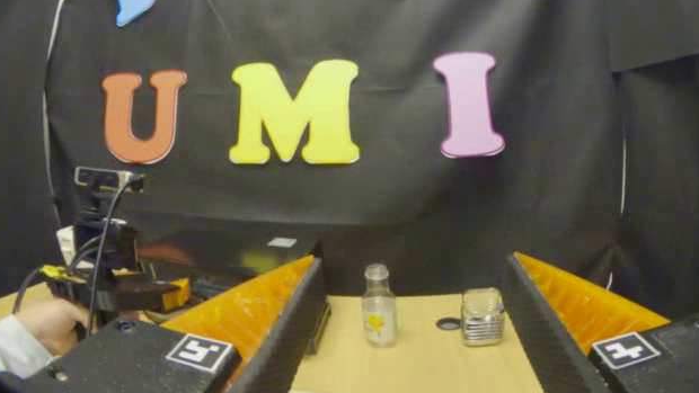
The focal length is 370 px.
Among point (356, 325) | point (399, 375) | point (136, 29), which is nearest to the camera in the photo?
point (399, 375)

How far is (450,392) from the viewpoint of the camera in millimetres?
474

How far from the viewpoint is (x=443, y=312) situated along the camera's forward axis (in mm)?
750

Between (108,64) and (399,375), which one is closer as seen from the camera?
(399,375)

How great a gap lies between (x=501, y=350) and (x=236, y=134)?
83.5cm

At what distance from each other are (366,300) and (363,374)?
0.156 m

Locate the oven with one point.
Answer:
(236, 252)

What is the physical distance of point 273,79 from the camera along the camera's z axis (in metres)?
0.898

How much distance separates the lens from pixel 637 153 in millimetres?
705

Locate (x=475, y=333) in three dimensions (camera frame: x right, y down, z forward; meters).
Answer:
(0.211, 0.295, 0.591)

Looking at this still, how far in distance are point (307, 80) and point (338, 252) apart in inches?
20.15

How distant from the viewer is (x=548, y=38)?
78.3cm

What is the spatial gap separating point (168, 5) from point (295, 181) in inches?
29.01

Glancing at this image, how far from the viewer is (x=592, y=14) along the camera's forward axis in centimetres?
72.8

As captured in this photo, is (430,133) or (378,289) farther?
(430,133)

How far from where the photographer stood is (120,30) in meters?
0.886

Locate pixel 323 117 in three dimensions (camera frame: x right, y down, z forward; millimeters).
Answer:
(-70, -223, 897)

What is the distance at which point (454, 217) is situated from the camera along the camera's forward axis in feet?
2.899
